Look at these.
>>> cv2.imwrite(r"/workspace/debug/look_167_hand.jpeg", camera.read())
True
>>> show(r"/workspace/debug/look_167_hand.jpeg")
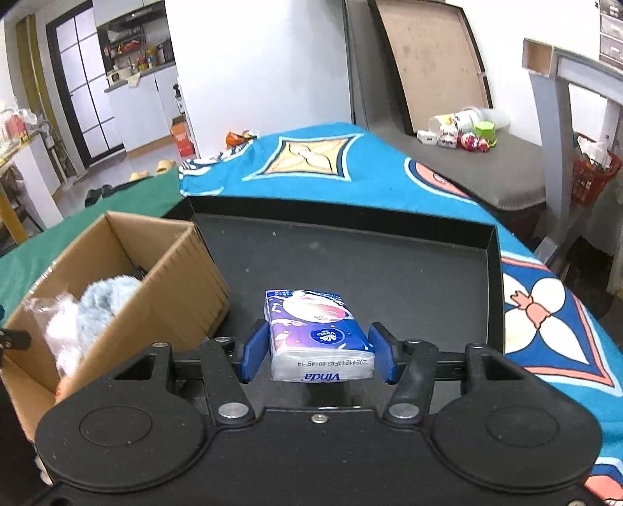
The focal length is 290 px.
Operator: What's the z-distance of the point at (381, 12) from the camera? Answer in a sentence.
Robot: The point at (381, 12) has a depth from the camera of 527 mm.
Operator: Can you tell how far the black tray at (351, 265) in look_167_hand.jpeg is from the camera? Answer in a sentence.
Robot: Looking through the camera, the black tray at (351, 265) in look_167_hand.jpeg is about 287 mm away.
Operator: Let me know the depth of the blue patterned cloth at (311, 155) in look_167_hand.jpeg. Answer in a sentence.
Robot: The blue patterned cloth at (311, 155) in look_167_hand.jpeg is at a depth of 509 mm.
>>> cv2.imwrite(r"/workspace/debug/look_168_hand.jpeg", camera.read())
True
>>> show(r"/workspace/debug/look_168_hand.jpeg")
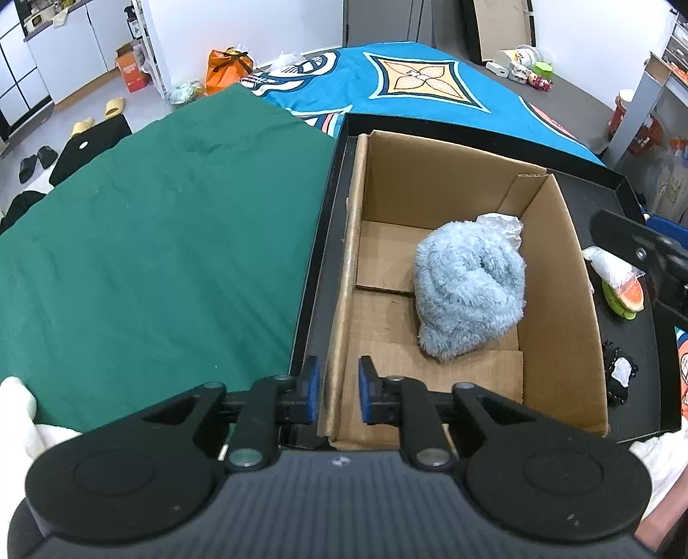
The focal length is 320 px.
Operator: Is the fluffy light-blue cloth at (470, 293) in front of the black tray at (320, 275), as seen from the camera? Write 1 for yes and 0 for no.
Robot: 1
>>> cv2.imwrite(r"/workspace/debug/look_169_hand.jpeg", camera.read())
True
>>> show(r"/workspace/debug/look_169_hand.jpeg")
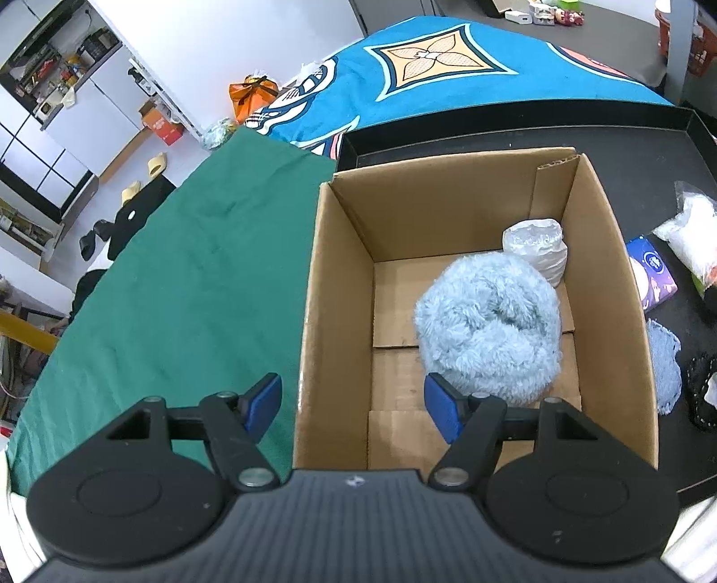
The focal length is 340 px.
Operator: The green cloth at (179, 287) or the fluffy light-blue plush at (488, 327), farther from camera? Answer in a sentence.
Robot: Depth comparison of the green cloth at (179, 287) and the fluffy light-blue plush at (488, 327): the farther is the green cloth.
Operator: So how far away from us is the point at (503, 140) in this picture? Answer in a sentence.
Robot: The estimated depth of the point at (503, 140) from the camera is 274 mm.
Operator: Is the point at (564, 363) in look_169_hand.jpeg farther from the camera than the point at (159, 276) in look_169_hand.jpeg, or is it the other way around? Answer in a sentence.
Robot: Given the point at (564, 363) in look_169_hand.jpeg and the point at (159, 276) in look_169_hand.jpeg, the farther one from the lens is the point at (159, 276) in look_169_hand.jpeg.
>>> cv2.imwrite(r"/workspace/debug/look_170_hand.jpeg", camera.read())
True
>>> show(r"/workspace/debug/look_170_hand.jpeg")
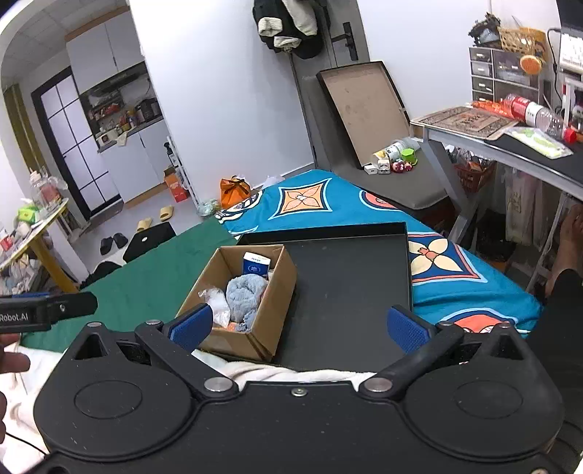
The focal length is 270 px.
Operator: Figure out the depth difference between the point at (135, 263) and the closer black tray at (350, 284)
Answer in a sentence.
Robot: The depth gap between the black tray at (350, 284) and the farther point at (135, 263) is 279 mm.
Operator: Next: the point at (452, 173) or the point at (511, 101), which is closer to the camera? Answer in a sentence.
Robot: Of the point at (452, 173) and the point at (511, 101), the one in front from the camera's view is the point at (511, 101).
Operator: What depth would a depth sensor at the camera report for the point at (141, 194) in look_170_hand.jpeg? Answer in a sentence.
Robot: Measured from the camera, the point at (141, 194) in look_170_hand.jpeg is 2580 mm away.
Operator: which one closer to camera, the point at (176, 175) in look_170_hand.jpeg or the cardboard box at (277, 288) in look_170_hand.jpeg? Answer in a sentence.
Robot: Of the cardboard box at (277, 288) in look_170_hand.jpeg and the point at (176, 175) in look_170_hand.jpeg, the one nearer the lens is the cardboard box at (277, 288) in look_170_hand.jpeg.
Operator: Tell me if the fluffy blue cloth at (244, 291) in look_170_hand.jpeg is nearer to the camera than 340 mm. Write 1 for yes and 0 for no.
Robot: 0
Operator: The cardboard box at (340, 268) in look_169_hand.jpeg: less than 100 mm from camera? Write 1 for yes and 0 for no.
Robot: 0
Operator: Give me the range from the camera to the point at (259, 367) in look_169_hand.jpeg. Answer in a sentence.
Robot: From the lens, the point at (259, 367) in look_169_hand.jpeg is about 278 mm away.
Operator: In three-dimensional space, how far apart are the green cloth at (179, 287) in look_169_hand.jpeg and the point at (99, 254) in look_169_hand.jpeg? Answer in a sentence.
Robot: The distance separating the green cloth at (179, 287) in look_169_hand.jpeg and the point at (99, 254) in look_169_hand.jpeg is roughly 1626 mm.
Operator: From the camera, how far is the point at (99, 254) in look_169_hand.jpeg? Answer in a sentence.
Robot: The camera depth at the point at (99, 254) in look_169_hand.jpeg is 1440 mm.
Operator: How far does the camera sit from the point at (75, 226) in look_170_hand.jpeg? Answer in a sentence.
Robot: The distance between the lens and the point at (75, 226) in look_170_hand.jpeg is 2552 mm.
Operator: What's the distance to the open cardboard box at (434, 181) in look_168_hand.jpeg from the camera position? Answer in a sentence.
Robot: Along the camera's viewing axis, the open cardboard box at (434, 181) in look_168_hand.jpeg is 233 mm out.
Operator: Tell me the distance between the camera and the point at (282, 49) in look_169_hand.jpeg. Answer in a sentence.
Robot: Seen from the camera, the point at (282, 49) in look_169_hand.jpeg lies at a depth of 1127 mm.
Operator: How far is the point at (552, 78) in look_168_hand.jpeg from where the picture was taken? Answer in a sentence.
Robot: The point at (552, 78) in look_168_hand.jpeg appears at a camera distance of 608 mm.
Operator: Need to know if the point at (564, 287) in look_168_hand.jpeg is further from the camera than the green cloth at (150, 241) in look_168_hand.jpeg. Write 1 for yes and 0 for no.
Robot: 0
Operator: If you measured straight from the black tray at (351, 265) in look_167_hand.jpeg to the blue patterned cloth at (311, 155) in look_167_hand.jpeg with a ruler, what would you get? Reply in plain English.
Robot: Straight-line distance, the black tray at (351, 265) in look_167_hand.jpeg to the blue patterned cloth at (311, 155) in look_167_hand.jpeg: 298 mm.
